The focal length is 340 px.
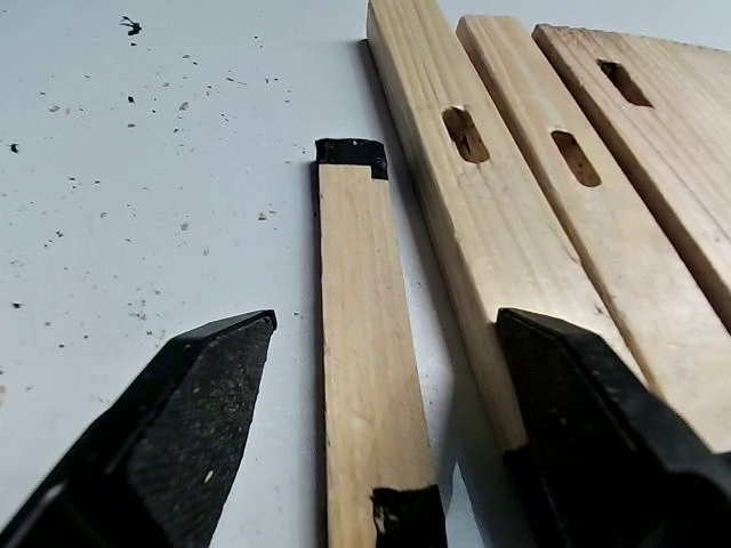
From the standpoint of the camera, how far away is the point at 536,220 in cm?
11.4

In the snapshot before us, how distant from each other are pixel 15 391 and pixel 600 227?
17.3 centimetres

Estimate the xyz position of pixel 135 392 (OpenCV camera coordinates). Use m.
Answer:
(-0.041, 0.016, 0.058)

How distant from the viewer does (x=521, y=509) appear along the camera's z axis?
8.8 centimetres

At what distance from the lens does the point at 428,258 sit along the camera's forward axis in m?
0.124

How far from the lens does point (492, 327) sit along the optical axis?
0.096m

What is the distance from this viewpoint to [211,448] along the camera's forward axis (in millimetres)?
68

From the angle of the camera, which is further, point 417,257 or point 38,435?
point 417,257

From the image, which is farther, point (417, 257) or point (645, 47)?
point (645, 47)

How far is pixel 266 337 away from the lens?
0.097m

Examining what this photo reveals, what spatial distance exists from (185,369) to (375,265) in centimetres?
6.1

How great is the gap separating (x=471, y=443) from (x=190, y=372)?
0.072 m

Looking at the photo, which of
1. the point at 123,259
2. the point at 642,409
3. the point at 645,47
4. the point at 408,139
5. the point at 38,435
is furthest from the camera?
the point at 645,47

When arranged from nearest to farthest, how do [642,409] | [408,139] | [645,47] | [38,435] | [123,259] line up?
1. [642,409]
2. [38,435]
3. [123,259]
4. [408,139]
5. [645,47]

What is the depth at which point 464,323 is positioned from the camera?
0.354 feet

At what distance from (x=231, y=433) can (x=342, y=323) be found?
0.125 feet

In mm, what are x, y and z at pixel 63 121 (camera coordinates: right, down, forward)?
(-120, -67, 132)

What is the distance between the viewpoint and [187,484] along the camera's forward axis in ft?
0.201

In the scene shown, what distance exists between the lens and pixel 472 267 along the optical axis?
10.3 cm

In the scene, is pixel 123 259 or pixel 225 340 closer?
pixel 225 340

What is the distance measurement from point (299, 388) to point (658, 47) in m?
0.255

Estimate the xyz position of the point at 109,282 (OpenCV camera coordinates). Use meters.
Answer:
(-0.082, -0.004, 0.106)

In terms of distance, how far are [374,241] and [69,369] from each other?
0.092 meters
